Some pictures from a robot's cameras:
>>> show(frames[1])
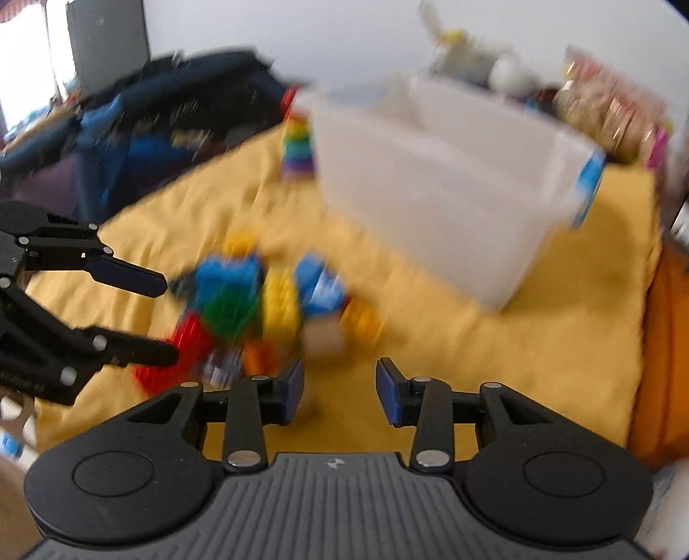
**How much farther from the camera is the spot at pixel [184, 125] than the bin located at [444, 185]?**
26.8 in.

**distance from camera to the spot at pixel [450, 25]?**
20.4 in.

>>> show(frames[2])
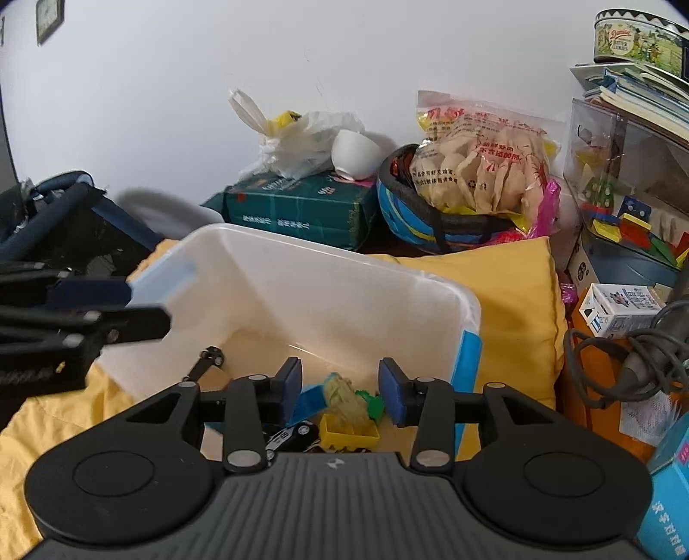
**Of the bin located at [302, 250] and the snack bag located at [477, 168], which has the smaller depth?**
The bin.

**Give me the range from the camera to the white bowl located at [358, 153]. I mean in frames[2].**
19.4 in.

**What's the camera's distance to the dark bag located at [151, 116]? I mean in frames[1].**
17.5 in.

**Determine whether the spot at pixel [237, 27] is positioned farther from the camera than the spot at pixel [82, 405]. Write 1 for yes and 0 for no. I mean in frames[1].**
1

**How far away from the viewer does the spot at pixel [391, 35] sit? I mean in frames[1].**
24.9 in.

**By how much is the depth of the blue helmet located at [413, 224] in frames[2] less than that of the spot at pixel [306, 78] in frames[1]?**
18.3 in.

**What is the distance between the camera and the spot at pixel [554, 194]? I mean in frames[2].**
11.5 in.

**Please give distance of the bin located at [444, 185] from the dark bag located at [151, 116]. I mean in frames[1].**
21.3 in.

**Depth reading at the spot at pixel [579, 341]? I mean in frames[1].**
8.9 in.

